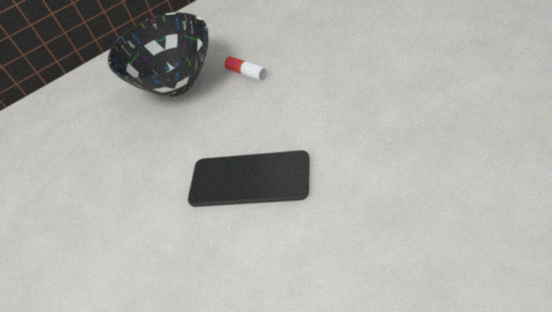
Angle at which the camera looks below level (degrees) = 49
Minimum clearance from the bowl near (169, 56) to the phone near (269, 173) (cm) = 12.2
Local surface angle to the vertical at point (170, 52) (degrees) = 36
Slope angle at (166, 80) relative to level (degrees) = 68
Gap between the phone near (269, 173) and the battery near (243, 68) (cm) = 14.5
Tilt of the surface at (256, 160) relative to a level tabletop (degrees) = 0
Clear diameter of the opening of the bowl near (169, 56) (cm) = 14.8
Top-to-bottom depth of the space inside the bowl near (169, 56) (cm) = 7.2
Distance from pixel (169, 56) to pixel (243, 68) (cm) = 13.5
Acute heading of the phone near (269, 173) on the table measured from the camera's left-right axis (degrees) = 3
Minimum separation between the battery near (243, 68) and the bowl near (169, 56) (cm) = 3.3
